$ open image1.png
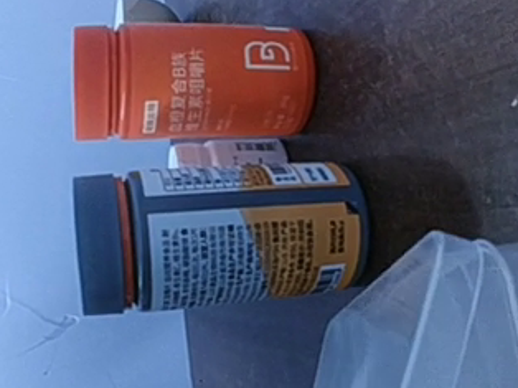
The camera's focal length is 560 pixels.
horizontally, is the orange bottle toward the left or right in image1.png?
left
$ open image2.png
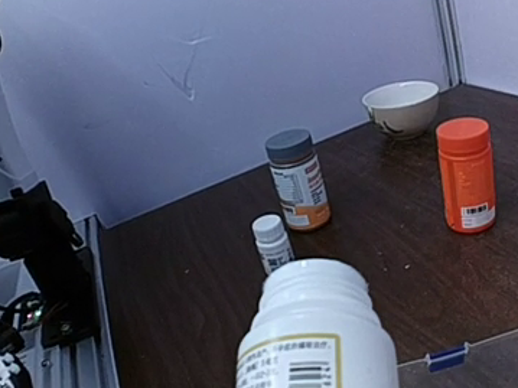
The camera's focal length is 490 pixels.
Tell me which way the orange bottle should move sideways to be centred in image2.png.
left
